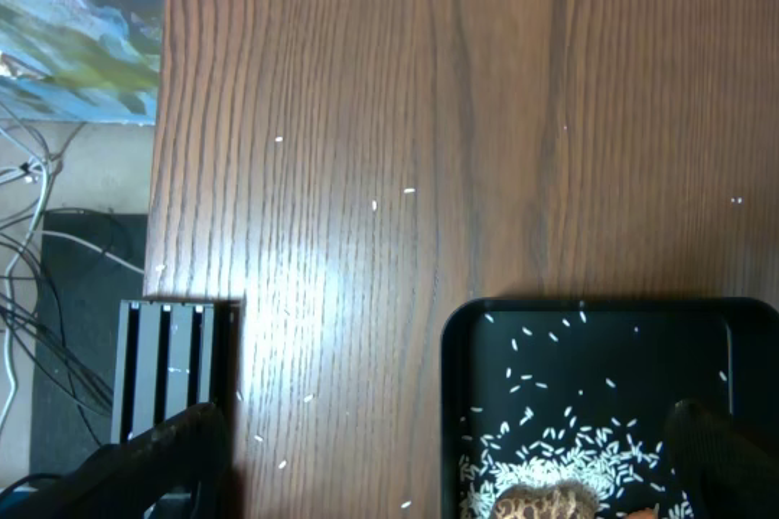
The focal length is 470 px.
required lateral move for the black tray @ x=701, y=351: Right
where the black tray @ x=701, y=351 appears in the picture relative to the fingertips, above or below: Above
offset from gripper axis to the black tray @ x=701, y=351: 156 mm to the right; 103 mm down
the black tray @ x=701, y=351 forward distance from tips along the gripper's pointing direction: 161 mm
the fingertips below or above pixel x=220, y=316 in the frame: Below
